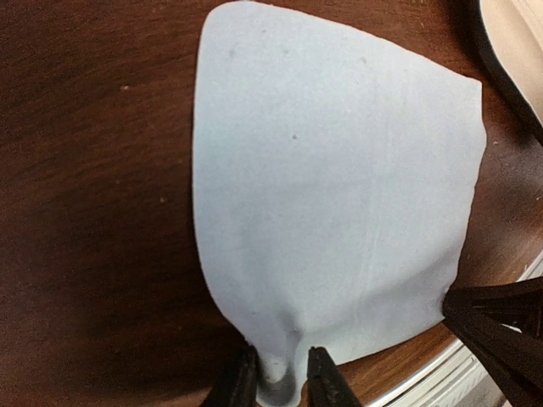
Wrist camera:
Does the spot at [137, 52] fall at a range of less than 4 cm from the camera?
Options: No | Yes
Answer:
No
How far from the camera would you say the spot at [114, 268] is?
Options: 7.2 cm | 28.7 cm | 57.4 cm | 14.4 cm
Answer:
7.2 cm
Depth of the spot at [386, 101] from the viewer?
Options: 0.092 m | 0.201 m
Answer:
0.092 m
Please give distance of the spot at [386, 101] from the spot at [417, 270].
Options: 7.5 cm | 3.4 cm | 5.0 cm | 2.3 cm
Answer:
7.5 cm
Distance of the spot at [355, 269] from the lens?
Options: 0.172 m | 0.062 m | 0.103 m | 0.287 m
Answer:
0.103 m
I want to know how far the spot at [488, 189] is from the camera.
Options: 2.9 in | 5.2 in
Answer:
5.2 in
